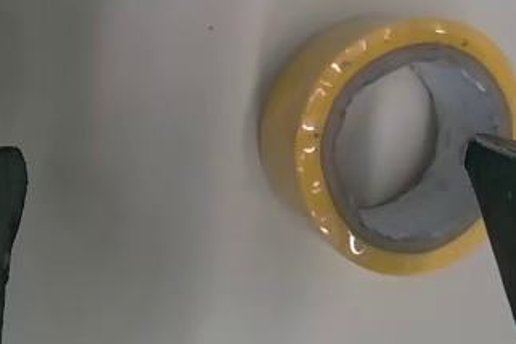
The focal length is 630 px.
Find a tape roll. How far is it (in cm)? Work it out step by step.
Position in the image: (423, 229)
Opposite edges: (340, 251), (439, 19)
Apparent size = sqrt((439 - 340)**2 + (251 - 19)**2) = 252 px
Real size ~ 4.3 cm
Distance = focal length * real size / apparent size = 630 * 4.3 / 252 = 10.8 cm
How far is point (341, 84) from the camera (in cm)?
10.2
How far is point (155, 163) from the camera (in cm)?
10.6
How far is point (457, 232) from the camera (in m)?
0.110
